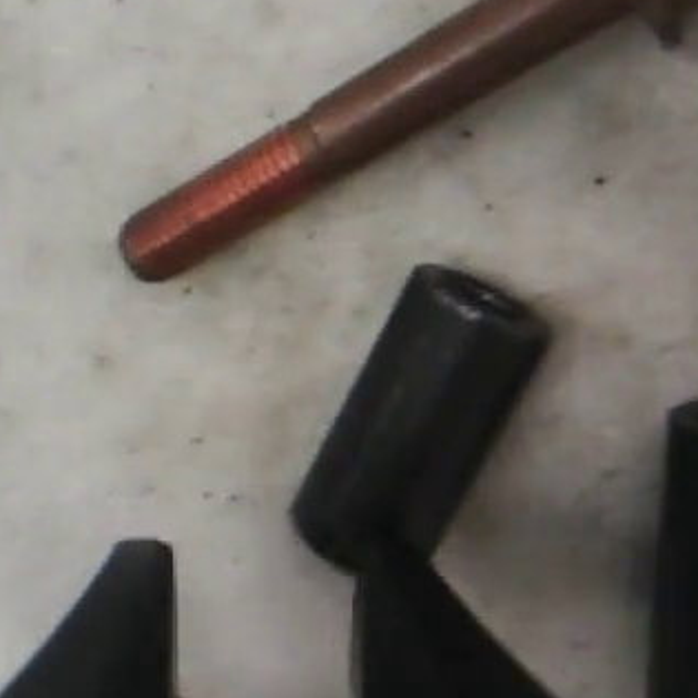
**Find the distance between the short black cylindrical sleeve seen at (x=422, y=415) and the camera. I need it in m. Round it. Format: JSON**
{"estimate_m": 0.12}

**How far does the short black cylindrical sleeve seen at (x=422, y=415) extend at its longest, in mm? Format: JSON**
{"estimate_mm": 37}

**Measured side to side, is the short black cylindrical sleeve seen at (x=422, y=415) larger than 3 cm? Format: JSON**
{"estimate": false}

